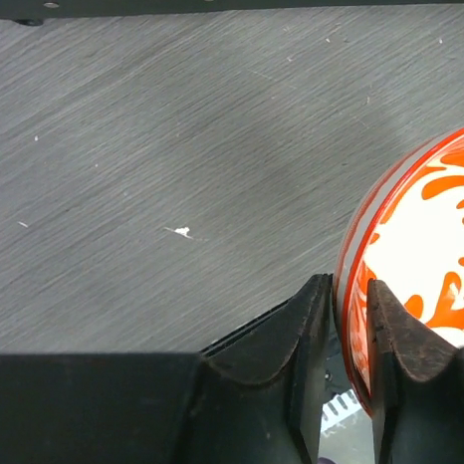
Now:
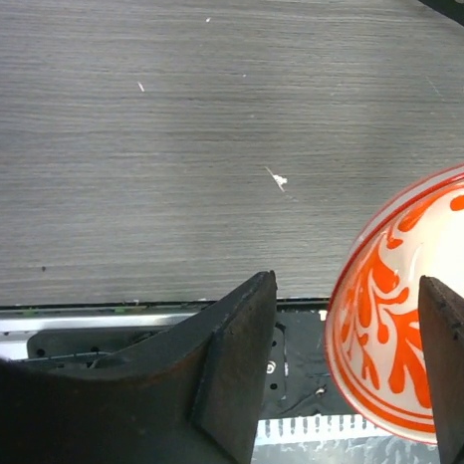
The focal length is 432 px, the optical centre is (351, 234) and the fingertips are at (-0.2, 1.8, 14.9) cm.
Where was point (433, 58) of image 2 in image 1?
[244, 49]
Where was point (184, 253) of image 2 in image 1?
[146, 332]
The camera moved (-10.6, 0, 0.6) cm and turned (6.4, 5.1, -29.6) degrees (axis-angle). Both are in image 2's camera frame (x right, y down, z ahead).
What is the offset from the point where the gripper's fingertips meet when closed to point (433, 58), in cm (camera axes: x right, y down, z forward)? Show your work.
In image 1: (244, 49)
Lens distortion: small
Without the rotation = (244, 49) rotated by (-6.4, -5.1, 29.6) degrees = (301, 63)
Parallax in x = 301 - 433 = -132 px
Pixels from centre = 301 - 351 = -50 px
Depth = (focal length * move right - pixels from centre * move ahead) / parallax = (432 * (-10.6) - (-50) * 0.6) / (-132) = (-4579.2 - (-30)) / (-132) = -4549.2 / (-132) = 34.5 cm
Right of the camera = (x - centre x) * depth / focal length = (433 - 351) * 34.5 / 432 = 6.5 cm
Down from the camera = (y - centre y) * depth / focal length = (58 - 234) * 34.5 / 432 = -14.1 cm
From the fingertips = (right, down, depth) - fingertips = (6.5, -14.1, 34.5) - (-0.2, 1.8, 14.9) = (6.7, -15.9, 19.6) cm
Between the fingers? no
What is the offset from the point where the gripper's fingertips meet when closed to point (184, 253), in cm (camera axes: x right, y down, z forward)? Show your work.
In image 1: (146, 332)
Lens distortion: small
Without the rotation = (146, 332) rotated by (-6.4, -5.1, 29.6) degrees = (58, 254)
Parallax in x = 58 - 184 = -126 px
Pixels from centre = 58 - 351 = -293 px
Depth = (focal length * move right - pixels from centre * move ahead) / parallax = (432 * (-10.6) - (-293) * 0.6) / (-126) = (-4579.2 - (-175.8)) / (-126) = -4403.4 / (-126) = 34.9 cm
Right of the camera = (x - centre x) * depth / focal length = (184 - 351) * 34.9 / 432 = -13.5 cm
Down from the camera = (y - centre y) * depth / focal length = (253 - 234) * 34.9 / 432 = 1.5 cm
From the fingertips = (right, down, depth) - fingertips = (-13.5, 1.5, 34.9) - (-0.2, 1.8, 14.9) = (-13.3, -0.3, 20.0) cm
Between the fingers? no
